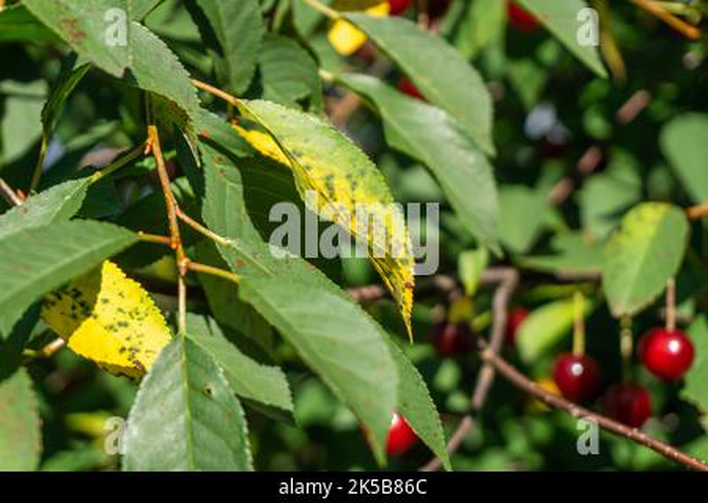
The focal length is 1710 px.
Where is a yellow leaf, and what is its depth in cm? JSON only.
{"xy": [339, 189], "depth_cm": 40.9}
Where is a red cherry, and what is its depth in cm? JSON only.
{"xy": [666, 352], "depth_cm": 63.7}
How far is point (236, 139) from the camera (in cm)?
43.5
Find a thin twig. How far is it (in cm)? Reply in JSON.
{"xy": [172, 223], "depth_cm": 40.6}
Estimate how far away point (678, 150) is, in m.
0.76
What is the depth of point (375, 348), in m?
0.36
